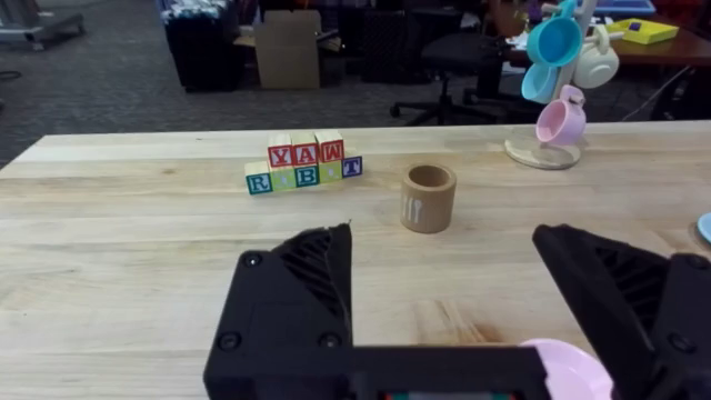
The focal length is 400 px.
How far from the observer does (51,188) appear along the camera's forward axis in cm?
53.8

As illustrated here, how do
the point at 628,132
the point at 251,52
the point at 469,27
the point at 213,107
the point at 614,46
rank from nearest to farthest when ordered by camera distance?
1. the point at 628,132
2. the point at 614,46
3. the point at 469,27
4. the point at 213,107
5. the point at 251,52

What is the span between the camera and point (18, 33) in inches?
160.10

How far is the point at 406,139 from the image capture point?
0.629 m

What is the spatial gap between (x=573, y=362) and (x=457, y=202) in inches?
8.88

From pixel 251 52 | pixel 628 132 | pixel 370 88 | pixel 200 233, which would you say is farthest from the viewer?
pixel 251 52

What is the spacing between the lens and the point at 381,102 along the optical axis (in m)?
2.987

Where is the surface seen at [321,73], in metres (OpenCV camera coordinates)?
(-0.256, -1.083, 3.365)

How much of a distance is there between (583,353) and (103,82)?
4010 millimetres

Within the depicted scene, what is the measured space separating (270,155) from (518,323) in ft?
1.083

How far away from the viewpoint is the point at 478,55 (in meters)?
1.930

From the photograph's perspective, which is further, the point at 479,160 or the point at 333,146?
the point at 479,160

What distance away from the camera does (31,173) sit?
1.863ft

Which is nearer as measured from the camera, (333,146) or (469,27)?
(333,146)

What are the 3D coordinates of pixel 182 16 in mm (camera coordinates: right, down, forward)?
(-1218, -1350, 2905)

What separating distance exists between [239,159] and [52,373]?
342 millimetres

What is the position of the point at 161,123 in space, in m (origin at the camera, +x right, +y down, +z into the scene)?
(-1.298, -0.546, 2.755)

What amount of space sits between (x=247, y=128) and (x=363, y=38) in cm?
140.7

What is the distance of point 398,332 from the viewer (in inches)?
13.65

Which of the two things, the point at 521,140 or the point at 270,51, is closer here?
the point at 521,140

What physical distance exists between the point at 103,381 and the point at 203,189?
0.265m

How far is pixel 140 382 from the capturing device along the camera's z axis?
0.314m

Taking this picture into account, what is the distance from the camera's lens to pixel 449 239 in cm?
44.1
